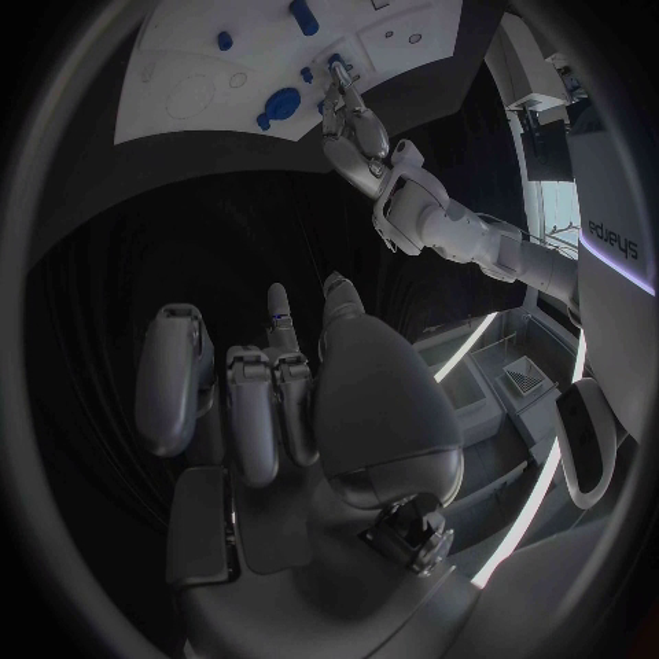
What distance is the surface at [257, 139] from the camera at in m? Use a full sentence. The z-distance from the camera to the surface at [257, 139] is 0.28 m.
Now determine: the surface at [477, 353] or the surface at [486, 321], which is farther from the camera? Use a full sentence. Of the surface at [477, 353] and the surface at [486, 321], the one farther from the camera is the surface at [477, 353].
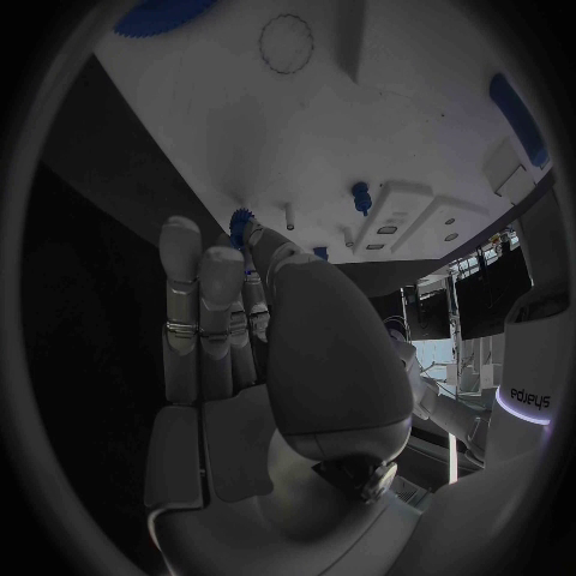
What distance is the surface at [259, 172] from the camera at in m? Use a full sentence. The z-distance from the camera to the surface at [259, 172] is 0.10 m.
Now determine: the surface at [227, 186] or the surface at [214, 130], which is farther from the camera? Use a full sentence. Of the surface at [227, 186] and the surface at [214, 130], the one farther from the camera is the surface at [227, 186].
